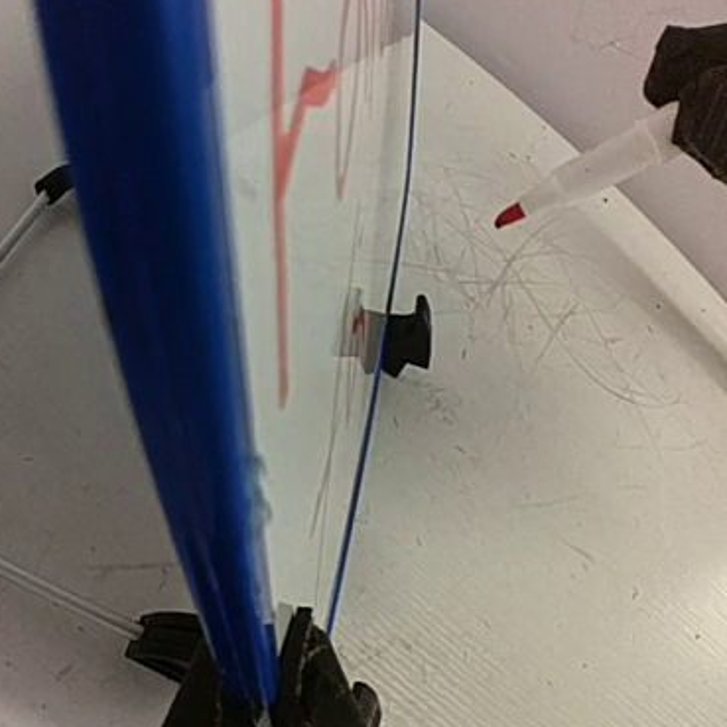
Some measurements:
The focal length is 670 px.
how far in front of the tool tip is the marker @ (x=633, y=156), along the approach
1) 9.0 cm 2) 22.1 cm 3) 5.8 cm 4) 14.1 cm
3)
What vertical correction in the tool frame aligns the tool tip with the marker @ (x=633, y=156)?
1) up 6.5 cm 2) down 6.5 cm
1)
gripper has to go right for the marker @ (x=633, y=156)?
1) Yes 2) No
1)
